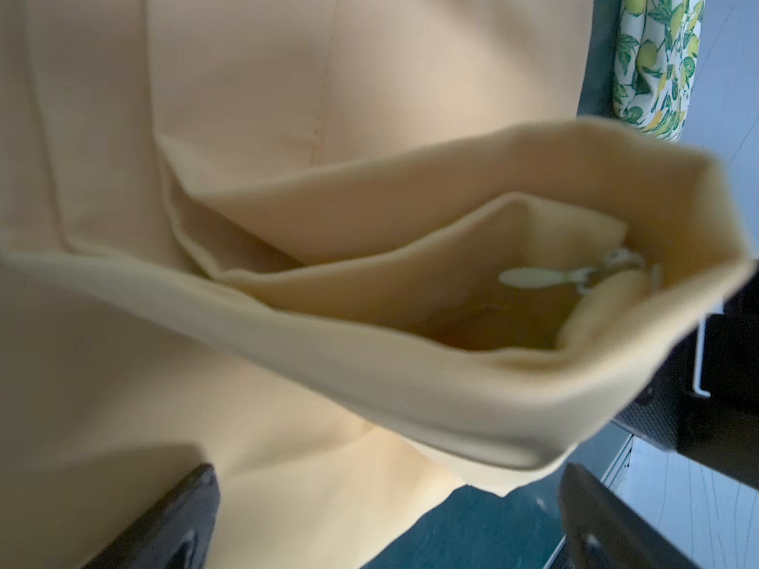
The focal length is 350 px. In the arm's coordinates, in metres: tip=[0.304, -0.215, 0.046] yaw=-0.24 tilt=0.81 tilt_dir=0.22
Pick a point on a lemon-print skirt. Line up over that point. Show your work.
Lemon-print skirt: pixel (662, 9)
Where the gripper would land: (310, 437)
Offset right in the image ≈ 0.280 m
Offset up in the image ≈ 0.215 m
Image right, in the arm's axes = (cos(yaw), sin(yaw)) = (cos(-0.24), sin(-0.24)) = (0.971, -0.238)
Image up, in the arm's axes = (-sin(yaw), cos(yaw)) = (0.238, 0.971)
Move = offset right · image right + offset up · image up = 0.280 · (0.971, -0.238) + 0.215 · (0.238, 0.971) = (0.323, 0.142) m
Goal = tip + move = (0.304, -0.215) + (0.323, 0.142) = (0.627, -0.073) m
Length of the move = √(0.323² + 0.142²) = 0.353 m
Lined up before the move (within 0.02 m)? 0.353 ≥ 0.02, so no
